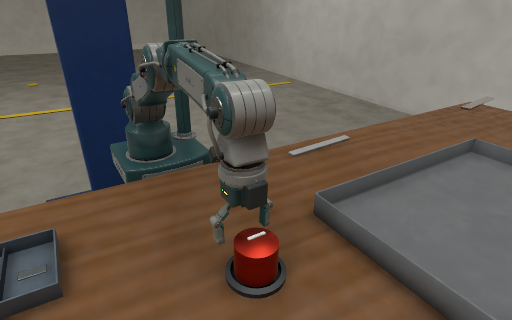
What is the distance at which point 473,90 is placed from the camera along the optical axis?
3587mm

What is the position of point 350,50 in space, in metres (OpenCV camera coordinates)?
(1.481, -1.716, 4.951)

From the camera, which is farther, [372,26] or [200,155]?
[372,26]

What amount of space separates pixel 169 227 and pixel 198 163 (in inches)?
19.54

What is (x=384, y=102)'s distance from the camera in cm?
462.4

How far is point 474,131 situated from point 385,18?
3852mm

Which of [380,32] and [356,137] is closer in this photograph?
[356,137]

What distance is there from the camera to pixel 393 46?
4.312 meters

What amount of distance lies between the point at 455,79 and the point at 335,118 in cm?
143.3

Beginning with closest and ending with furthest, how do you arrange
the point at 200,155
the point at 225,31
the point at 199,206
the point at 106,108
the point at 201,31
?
the point at 199,206
the point at 200,155
the point at 106,108
the point at 225,31
the point at 201,31

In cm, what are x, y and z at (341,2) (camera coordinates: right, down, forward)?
(132.6, -244.3, 490.1)

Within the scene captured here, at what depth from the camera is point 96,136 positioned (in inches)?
63.54

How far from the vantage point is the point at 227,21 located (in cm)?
811.0

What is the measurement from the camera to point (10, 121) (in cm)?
376.7

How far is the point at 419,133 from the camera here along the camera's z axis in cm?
106.8

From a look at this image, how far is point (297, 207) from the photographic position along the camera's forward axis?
2.170 ft

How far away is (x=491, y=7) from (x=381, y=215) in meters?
3.829

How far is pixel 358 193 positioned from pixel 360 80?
182.20 inches

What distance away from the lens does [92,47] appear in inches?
57.30

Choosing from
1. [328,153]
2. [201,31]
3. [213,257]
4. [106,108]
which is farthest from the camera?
[201,31]

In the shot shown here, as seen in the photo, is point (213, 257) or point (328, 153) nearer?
point (213, 257)

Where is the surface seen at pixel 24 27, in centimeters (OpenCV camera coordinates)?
(-677.2, -387.6, 924.3)

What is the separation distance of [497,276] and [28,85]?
6.539 meters
